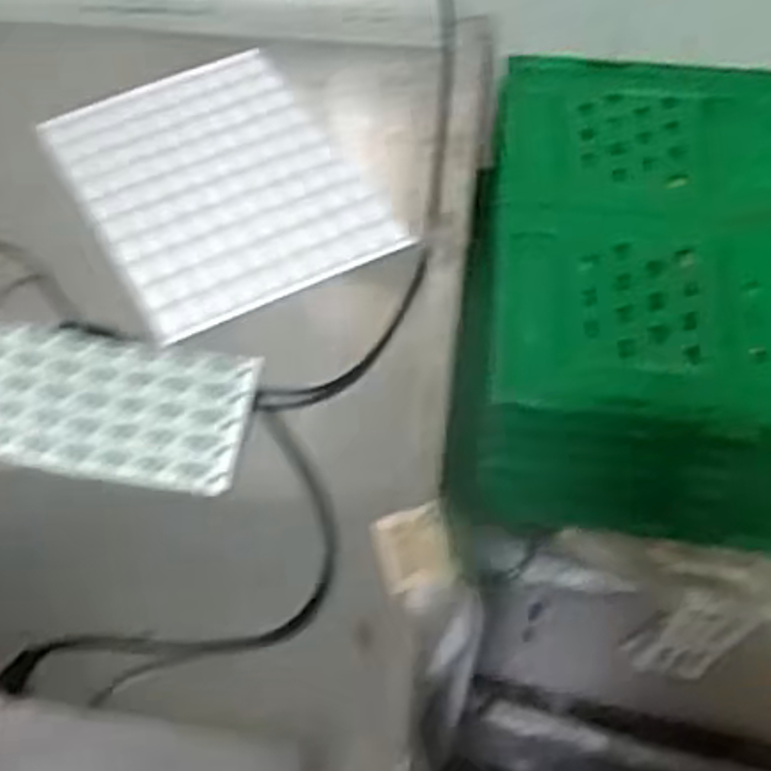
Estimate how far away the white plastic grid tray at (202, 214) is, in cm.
90.8
